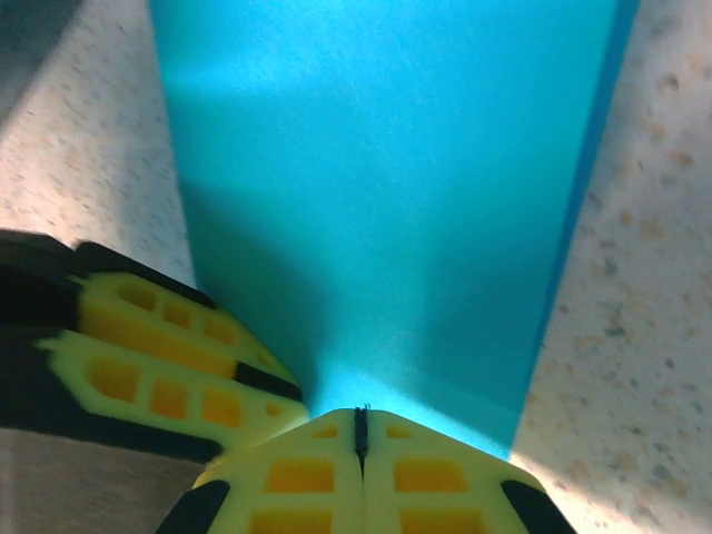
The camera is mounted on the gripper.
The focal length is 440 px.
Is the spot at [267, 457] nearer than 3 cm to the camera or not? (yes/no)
No.
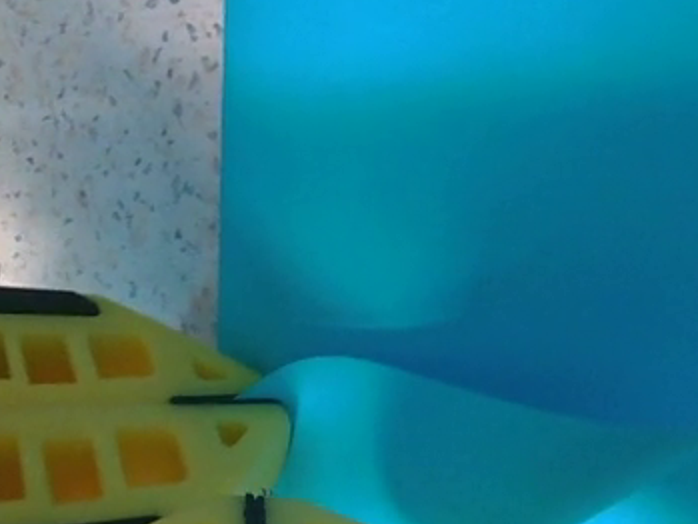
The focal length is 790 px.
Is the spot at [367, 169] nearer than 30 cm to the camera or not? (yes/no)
Yes.
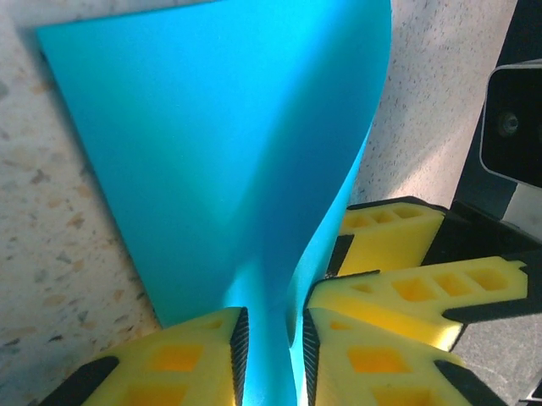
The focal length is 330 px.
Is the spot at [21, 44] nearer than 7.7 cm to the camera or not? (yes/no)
Yes.
